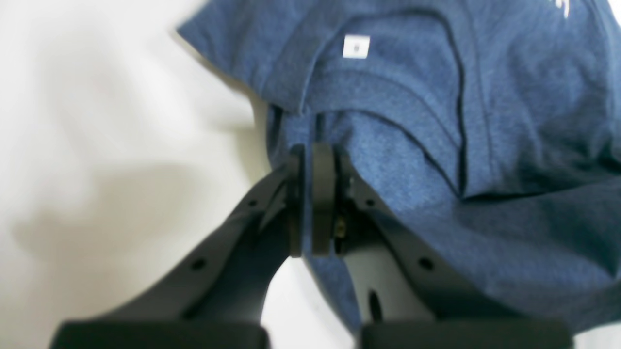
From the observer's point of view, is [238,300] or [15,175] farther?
[15,175]

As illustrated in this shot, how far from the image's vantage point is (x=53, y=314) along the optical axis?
134 mm

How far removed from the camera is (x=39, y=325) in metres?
0.132

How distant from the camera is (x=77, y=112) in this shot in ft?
0.519

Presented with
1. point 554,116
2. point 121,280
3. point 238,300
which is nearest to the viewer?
point 238,300

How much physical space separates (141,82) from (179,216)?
9.1 centimetres

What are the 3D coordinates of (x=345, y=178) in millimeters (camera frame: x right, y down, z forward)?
(11, 0, 95)

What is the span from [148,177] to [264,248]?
0.113 metres

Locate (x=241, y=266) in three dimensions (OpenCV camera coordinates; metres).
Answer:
(-0.020, 0.024, 0.070)

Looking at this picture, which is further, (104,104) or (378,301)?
(104,104)

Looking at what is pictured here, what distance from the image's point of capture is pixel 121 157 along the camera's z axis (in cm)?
15.6

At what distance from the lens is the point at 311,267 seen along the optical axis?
0.155m

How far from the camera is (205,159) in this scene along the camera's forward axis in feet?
0.534

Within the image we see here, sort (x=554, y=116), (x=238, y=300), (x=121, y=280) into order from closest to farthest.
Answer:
(x=238, y=300) < (x=121, y=280) < (x=554, y=116)

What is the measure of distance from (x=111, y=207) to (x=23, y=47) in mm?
121

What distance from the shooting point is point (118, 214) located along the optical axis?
14.9 cm

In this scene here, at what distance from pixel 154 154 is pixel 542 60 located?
29.2 cm

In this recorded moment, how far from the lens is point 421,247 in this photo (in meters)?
0.067

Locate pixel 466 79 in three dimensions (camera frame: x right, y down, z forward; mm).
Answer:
(106, -69, 184)

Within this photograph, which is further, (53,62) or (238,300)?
(53,62)

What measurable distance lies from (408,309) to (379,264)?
0.015 m

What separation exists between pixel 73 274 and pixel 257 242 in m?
0.134

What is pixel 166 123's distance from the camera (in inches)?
6.48
